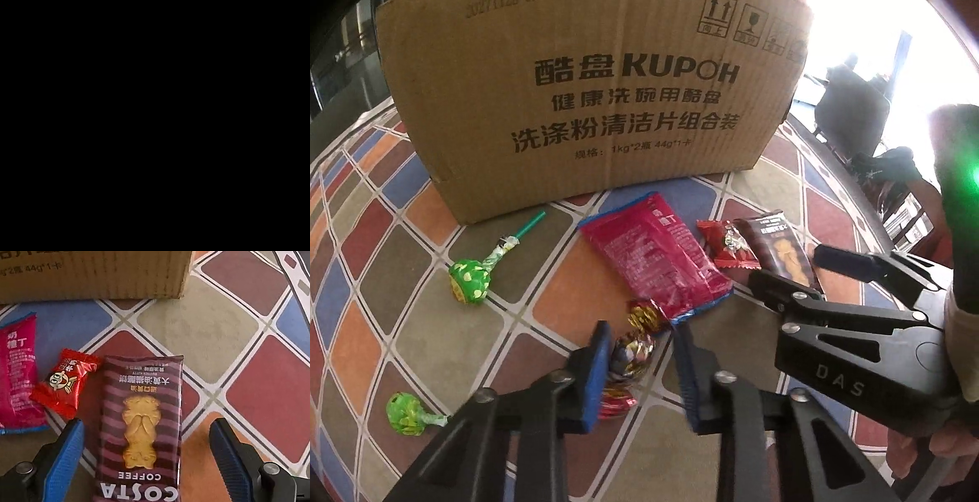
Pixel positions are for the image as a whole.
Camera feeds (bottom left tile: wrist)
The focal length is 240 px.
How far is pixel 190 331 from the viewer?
15.3 cm

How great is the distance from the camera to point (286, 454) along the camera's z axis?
12.4cm

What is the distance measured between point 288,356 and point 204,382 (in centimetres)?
7.0

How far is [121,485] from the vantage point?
106mm

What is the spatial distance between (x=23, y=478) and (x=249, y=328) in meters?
0.161

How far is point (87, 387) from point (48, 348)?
4.0 centimetres

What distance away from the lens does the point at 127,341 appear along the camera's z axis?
0.147m

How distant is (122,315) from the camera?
0.506 feet

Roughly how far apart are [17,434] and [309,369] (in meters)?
0.201

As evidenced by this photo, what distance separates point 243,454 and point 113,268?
4.65 inches

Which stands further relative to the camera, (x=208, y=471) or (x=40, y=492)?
(x=208, y=471)

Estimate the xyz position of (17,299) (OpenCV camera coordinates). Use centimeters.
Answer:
(-10.0, -5.5, 14.3)

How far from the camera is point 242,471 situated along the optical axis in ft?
0.256

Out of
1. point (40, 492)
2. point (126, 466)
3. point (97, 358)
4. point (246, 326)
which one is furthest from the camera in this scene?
point (246, 326)

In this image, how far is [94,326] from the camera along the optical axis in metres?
0.150

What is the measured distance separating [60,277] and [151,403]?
0.308 feet

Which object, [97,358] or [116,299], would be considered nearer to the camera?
[97,358]

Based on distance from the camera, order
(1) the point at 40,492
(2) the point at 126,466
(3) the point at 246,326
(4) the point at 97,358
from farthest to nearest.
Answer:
(3) the point at 246,326 > (4) the point at 97,358 > (2) the point at 126,466 > (1) the point at 40,492

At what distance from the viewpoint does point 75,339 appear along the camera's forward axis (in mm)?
146

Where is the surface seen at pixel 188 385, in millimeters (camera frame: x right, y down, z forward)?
(20, 5, 138)

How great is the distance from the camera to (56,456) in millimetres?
85

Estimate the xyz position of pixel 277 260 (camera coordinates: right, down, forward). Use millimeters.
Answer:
(127, -116, 195)
